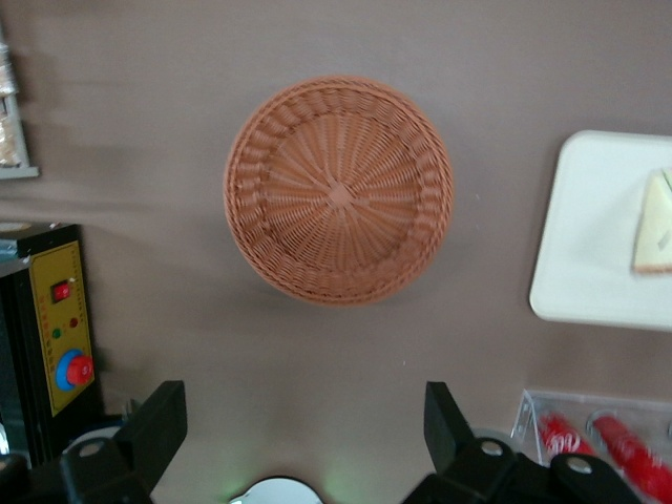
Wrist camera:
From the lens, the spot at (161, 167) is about 0.58 m away.
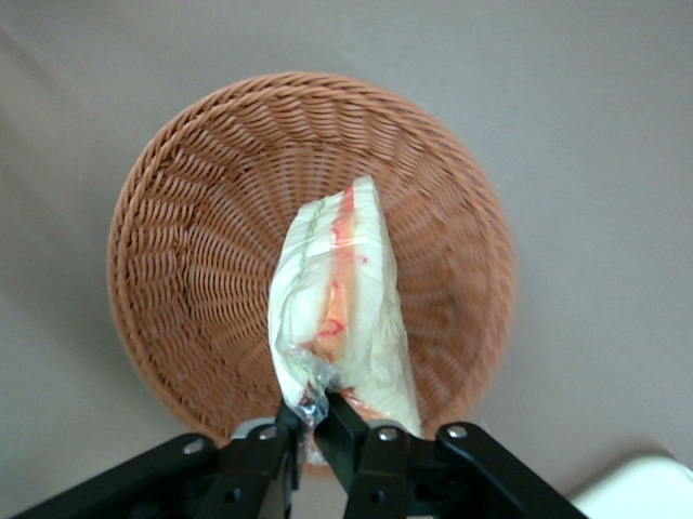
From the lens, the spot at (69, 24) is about 0.34 m away.
